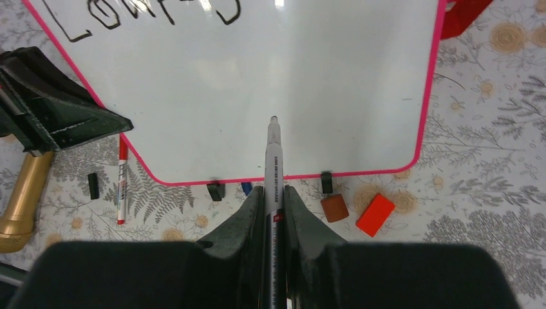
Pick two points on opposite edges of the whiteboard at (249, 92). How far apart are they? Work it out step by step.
True size ≈ 35.1 cm
Opposite edges: (91, 92), (429, 92)
Apparent size = 429 − 91 = 338 px
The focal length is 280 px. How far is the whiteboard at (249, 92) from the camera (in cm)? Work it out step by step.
Depth = focal length × true size ÷ apparent size = 280 × 35.1 ÷ 338 = 29.1 cm
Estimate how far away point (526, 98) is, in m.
0.336
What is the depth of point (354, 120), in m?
0.294
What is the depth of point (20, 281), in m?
0.466
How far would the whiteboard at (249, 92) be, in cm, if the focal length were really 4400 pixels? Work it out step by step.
Depth = focal length × true size ÷ apparent size = 4400 × 35.1 ÷ 338 = 456.9 cm
